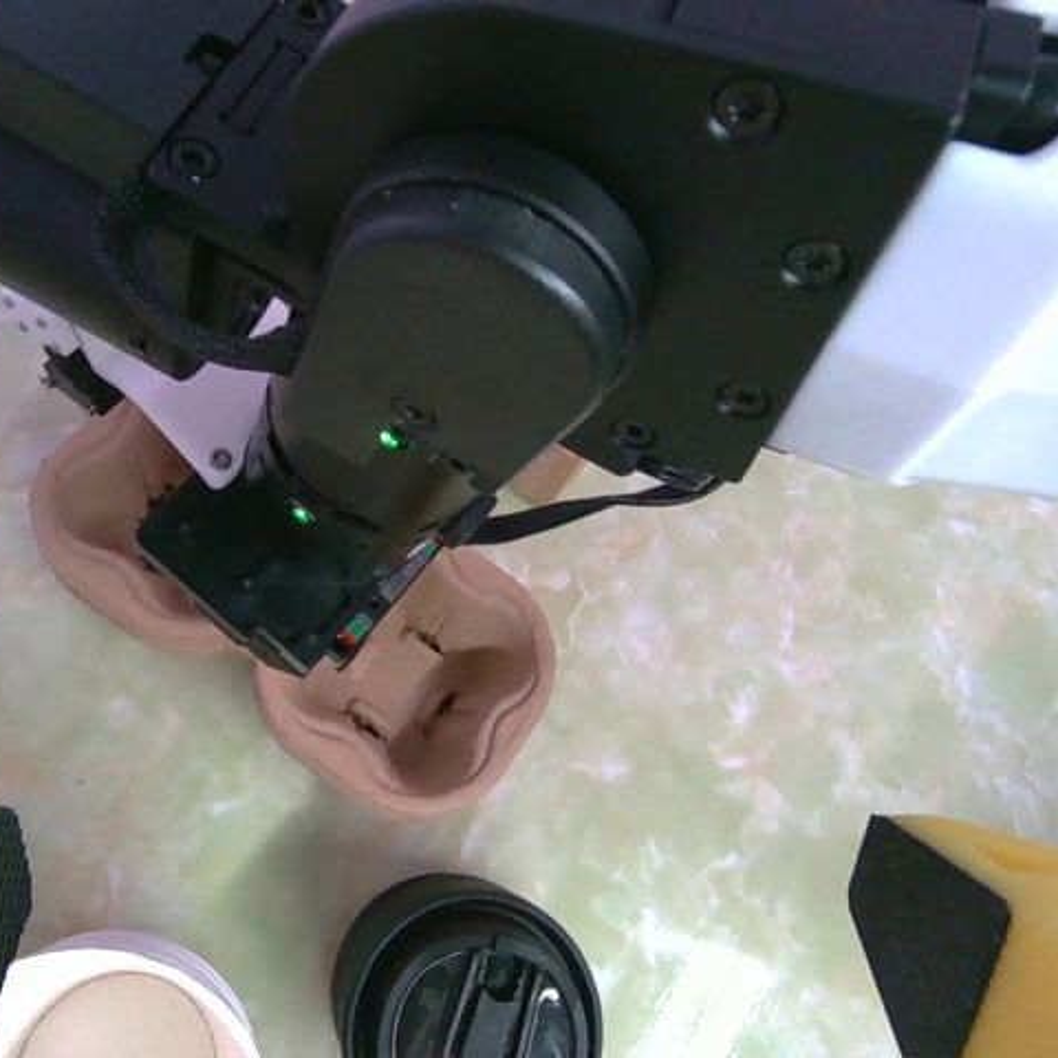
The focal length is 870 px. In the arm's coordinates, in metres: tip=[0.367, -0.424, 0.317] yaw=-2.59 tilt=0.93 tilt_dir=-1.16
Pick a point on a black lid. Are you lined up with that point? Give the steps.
Black lid: at (452, 968)
Where the gripper would land if it went straight down: (310, 876)
Error right in the picture ≈ 0.044 m
Error up in the picture ≈ -0.029 m
Picture right, in the arm's axes = (cos(yaw), sin(yaw)) = (cos(-2.59), sin(-2.59)) = (-0.852, -0.524)
Picture up, in the arm's axes = (-sin(yaw), cos(yaw)) = (0.524, -0.852)
Move = error right × picture right + error up × picture up = 0.044 × (-0.852, -0.524) + (-0.029) × (0.524, -0.852) = (-0.053, 0.002) m
Goal = tip + move = (0.367, -0.424) + (-0.053, 0.002) = (0.314, -0.422) m
Length of the move = √((-0.053)² + 0.002²) = 0.053 m
Lined up (within 0.02 m)? 0.053 ≥ 0.02, so no
